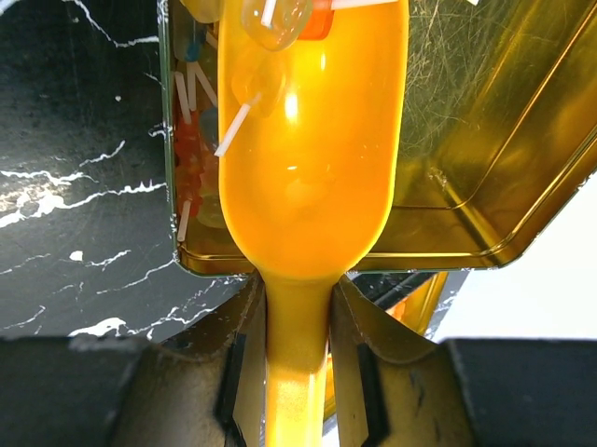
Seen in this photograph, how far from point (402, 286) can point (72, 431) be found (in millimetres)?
303

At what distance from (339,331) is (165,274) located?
135 millimetres

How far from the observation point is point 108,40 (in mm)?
126

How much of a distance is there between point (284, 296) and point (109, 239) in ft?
0.335

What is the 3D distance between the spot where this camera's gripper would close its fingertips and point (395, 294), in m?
0.182

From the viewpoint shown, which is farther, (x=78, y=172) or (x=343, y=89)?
(x=78, y=172)

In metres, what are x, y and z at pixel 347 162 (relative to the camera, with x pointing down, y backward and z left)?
(-0.021, -0.120, -0.015)

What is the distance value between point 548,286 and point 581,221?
0.113 metres

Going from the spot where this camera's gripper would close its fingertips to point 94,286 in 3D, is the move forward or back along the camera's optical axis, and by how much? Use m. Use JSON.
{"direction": "forward", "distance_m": 0.033}

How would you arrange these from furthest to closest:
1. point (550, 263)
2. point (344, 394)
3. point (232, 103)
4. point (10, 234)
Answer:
1. point (550, 263)
2. point (10, 234)
3. point (232, 103)
4. point (344, 394)

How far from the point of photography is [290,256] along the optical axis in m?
0.118

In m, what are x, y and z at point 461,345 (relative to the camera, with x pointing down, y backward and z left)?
(0.011, -0.034, -0.015)

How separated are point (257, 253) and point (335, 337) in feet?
0.117

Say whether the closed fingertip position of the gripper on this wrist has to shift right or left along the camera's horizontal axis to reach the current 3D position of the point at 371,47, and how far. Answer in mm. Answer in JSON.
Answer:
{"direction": "right", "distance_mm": 23}

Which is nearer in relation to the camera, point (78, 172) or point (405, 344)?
point (405, 344)

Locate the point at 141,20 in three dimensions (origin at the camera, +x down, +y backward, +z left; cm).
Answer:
(-7.3, -12.8, 5.7)

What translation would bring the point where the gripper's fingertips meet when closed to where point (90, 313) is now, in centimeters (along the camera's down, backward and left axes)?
(2.6, -4.2, 11.0)

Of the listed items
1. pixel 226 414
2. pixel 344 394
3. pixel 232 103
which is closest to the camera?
pixel 226 414

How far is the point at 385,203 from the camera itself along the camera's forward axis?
0.394 ft

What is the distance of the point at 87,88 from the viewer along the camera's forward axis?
0.427 ft

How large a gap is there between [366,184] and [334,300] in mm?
39

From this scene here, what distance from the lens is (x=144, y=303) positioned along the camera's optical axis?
20.9 centimetres

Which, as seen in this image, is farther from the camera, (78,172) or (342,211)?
(78,172)

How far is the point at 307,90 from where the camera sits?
0.115 metres

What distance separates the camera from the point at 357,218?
0.121m

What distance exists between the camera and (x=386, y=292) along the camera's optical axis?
0.309m

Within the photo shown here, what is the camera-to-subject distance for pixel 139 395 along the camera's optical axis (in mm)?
39
